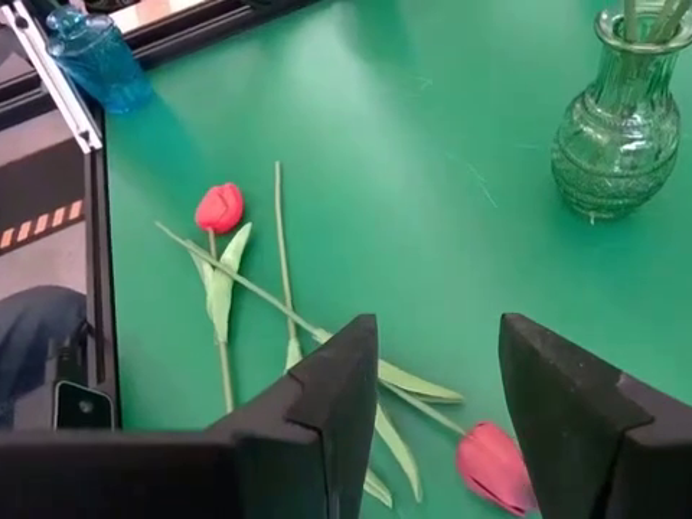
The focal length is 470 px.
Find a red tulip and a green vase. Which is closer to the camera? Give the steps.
Red tulip: at (219, 211), depth ≈ 37.3 cm
Green vase: at (617, 137), depth ≈ 27.0 cm
Depths: 27.0 < 37.3
Closer to the camera: green vase
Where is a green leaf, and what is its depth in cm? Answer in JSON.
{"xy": [387, 430], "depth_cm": 26.2}
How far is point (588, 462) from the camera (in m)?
0.069
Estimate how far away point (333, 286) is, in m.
0.336
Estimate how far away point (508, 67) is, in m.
0.439
